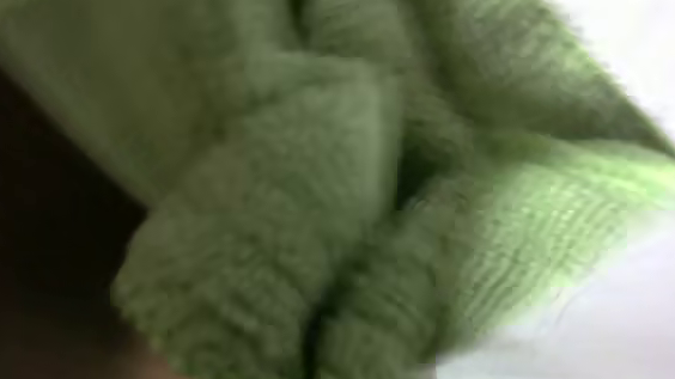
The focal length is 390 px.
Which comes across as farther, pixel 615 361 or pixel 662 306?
pixel 615 361

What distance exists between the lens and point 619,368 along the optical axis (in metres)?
0.470

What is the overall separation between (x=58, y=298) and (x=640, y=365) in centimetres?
57.8

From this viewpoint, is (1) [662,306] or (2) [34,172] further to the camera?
(1) [662,306]

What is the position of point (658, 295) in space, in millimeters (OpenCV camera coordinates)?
(292, 97, 358)

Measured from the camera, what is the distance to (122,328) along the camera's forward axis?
99 mm

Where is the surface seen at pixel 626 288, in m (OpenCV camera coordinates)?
(0.268, 0.092, 0.366)

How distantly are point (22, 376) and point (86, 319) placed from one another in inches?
0.61

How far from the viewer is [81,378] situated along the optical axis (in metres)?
0.091

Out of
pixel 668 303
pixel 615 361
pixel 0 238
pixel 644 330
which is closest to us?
pixel 0 238

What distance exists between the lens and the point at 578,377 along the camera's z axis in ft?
1.720

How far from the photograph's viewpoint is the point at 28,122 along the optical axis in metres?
0.072

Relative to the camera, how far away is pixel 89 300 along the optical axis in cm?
8.9

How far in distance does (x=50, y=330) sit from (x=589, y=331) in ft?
1.689

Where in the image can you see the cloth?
(298,184)

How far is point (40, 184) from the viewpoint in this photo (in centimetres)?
7.5

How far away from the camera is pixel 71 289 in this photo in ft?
0.278
